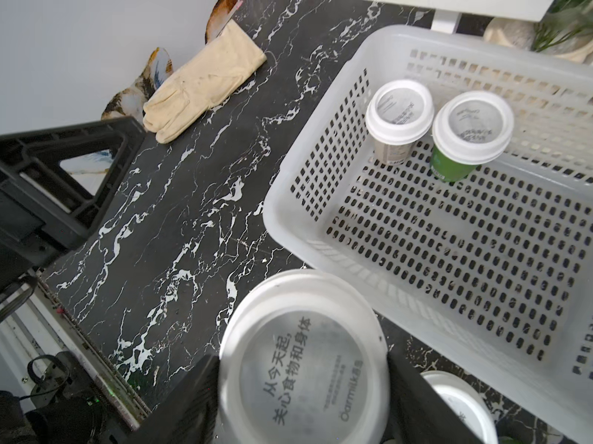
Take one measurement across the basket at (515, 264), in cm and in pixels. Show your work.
Real span: about 27.1 cm
Edge pixels: (456, 363), (530, 53)
Span in the image = sqrt((530 - 456)^2 + (363 - 53)^2) = 319 px
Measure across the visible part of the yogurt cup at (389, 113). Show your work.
Real span: about 6.7 cm
Edge pixels: (371, 99), (420, 137)
Span in the image = sqrt((420 - 371)^2 + (137 - 99)^2) = 62 px
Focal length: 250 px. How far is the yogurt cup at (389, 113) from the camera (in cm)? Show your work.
Distance = focal length * real span / span in the image = 250 * 6.7 / 62 = 27.0 cm
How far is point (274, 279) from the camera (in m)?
0.108
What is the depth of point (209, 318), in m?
0.339
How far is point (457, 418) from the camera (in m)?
0.059
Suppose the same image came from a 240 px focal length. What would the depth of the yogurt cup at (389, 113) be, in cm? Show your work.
Distance = focal length * real span / span in the image = 240 * 6.7 / 62 = 25.9 cm
